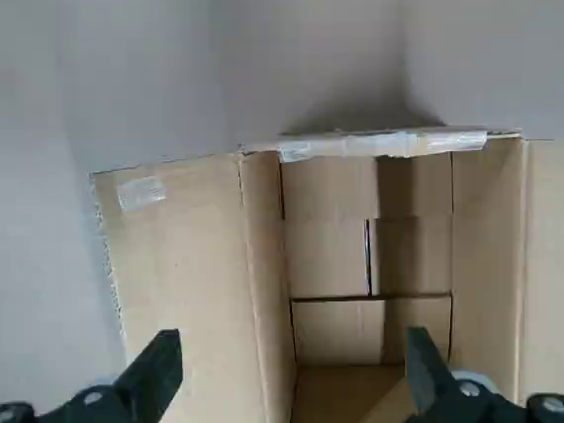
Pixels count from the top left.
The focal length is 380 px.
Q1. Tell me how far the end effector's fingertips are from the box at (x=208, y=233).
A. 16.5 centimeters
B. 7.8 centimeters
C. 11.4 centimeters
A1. A

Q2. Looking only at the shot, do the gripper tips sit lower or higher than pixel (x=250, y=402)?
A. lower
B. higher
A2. B

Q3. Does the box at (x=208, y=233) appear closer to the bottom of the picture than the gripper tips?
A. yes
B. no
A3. B

